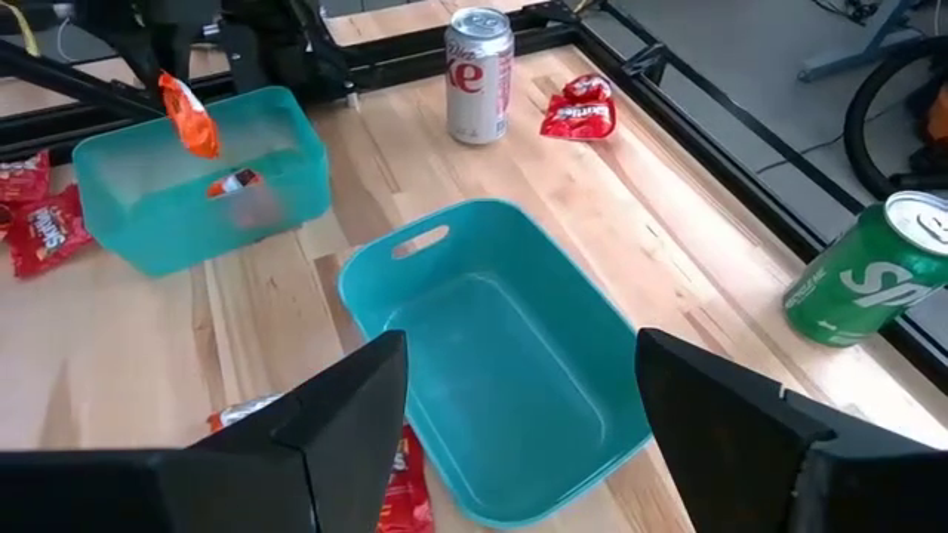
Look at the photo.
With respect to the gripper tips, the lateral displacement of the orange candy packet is nine inches left.
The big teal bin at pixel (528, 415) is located ten inches from the end effector's fingertips.
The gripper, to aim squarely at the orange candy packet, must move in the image up.
